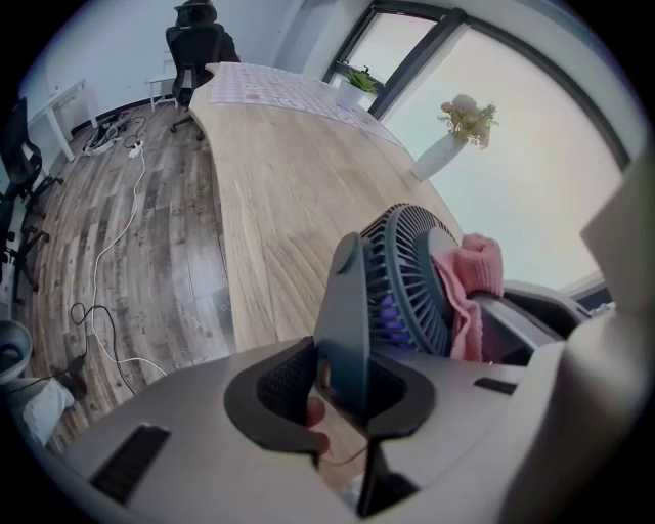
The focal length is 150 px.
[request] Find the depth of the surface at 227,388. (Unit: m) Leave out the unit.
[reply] 0.045
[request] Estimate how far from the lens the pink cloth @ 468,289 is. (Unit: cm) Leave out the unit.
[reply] 7.7
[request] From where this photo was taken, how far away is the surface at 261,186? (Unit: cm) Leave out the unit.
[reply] 16.3
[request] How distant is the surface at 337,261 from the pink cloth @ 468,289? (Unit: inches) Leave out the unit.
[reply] 3.6
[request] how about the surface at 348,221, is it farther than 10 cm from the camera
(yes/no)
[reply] yes
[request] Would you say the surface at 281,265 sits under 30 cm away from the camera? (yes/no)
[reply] yes
